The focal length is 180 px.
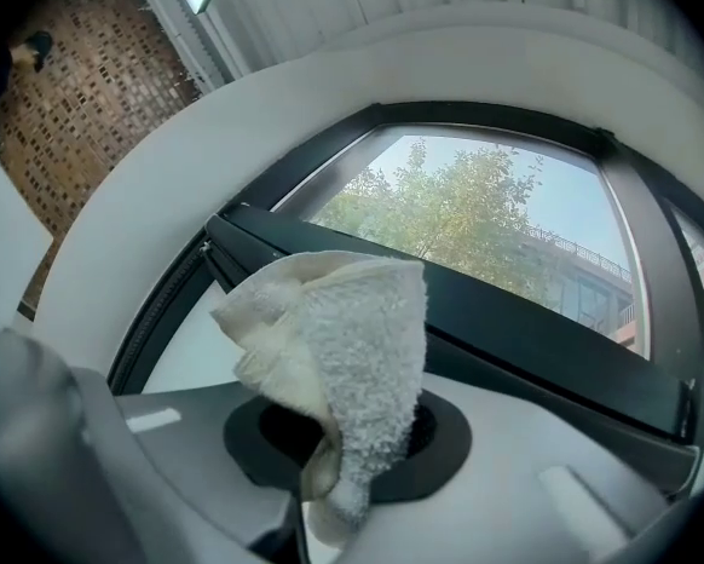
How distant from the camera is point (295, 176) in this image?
0.507m

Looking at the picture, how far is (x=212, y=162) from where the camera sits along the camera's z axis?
1.165 ft

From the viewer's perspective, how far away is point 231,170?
40.3 cm

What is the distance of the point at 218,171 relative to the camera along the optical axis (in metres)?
0.377

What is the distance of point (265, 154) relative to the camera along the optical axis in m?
0.457
